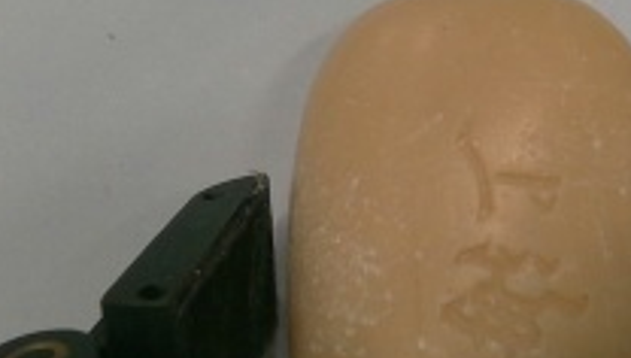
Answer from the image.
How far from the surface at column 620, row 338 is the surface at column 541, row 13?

4.3 centimeters.

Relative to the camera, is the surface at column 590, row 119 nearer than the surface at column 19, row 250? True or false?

True.

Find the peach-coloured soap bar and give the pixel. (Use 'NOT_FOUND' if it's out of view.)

column 499, row 274

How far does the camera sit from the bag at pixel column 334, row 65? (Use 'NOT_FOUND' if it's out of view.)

NOT_FOUND

